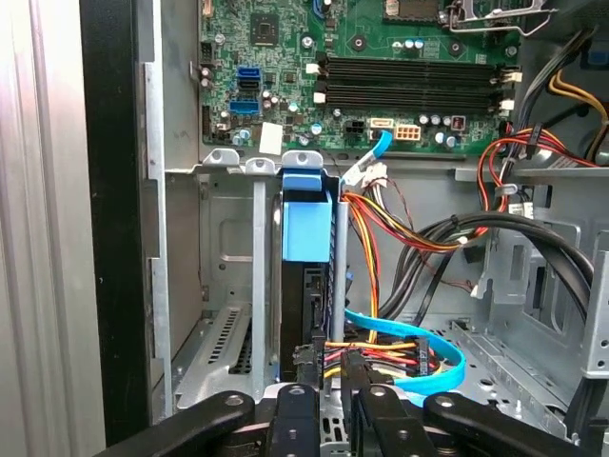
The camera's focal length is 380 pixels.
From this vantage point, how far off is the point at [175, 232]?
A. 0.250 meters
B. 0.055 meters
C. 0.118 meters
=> A. 0.250 meters
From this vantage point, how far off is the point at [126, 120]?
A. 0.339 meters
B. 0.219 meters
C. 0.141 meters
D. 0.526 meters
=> C. 0.141 meters
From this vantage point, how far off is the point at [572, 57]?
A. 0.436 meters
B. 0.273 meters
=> B. 0.273 meters
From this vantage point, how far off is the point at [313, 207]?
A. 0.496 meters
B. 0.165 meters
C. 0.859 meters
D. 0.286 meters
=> B. 0.165 meters
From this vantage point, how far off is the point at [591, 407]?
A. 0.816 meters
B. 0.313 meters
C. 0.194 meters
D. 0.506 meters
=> C. 0.194 meters
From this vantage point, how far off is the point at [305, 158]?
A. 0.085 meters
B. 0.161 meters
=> B. 0.161 meters
